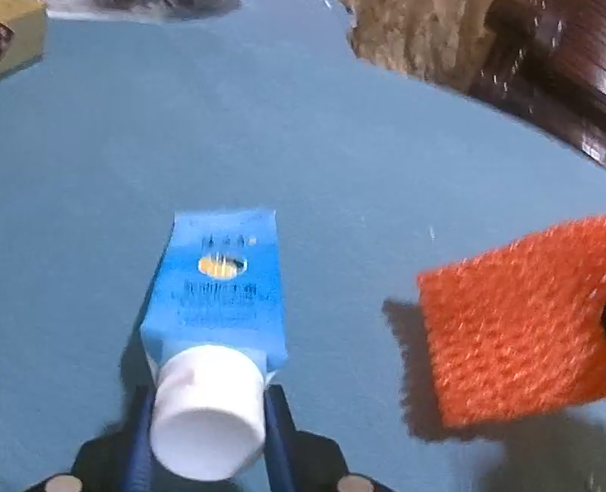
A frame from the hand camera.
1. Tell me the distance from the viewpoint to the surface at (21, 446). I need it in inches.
4.6 in, roughly.
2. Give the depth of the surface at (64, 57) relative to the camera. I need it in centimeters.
It's 31.9 cm away.
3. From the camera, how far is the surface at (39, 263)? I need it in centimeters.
The camera is 17.2 cm from the surface at (39, 263).
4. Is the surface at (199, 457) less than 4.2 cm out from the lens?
no
